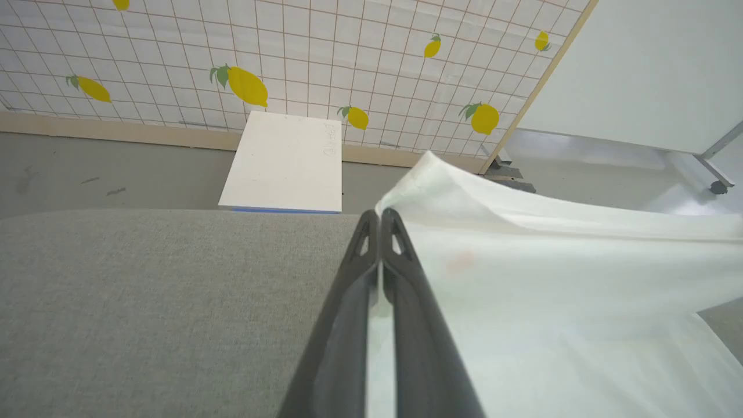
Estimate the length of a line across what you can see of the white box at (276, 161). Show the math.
Actual size ≈ 22.7 cm
Opposite edges: (233, 159), (341, 164)
Size in the image = √((341 - 233)² + (164 - 159)²) = 108 px
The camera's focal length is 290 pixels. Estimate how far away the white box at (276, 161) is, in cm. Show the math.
Distance = focal length · actual size / size in the image = 290 · 22.7 / 108 = 61.0 cm
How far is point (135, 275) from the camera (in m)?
0.213
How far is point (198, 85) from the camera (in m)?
0.639
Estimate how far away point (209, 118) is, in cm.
70.8
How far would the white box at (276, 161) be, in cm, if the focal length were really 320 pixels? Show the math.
Distance = focal length · actual size / size in the image = 320 · 22.7 / 108 = 67.3 cm
